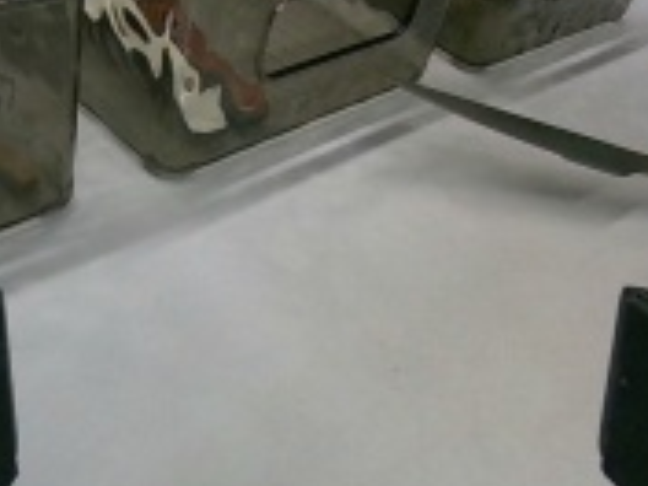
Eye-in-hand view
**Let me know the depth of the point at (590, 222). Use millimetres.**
About 318 mm.

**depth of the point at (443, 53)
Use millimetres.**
About 391 mm.

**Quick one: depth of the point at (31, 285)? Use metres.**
About 0.224 m.

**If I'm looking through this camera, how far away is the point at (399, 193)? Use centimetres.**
About 30.1 cm.

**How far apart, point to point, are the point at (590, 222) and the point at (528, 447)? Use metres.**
About 0.120 m.

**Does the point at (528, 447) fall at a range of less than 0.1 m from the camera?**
Nope.

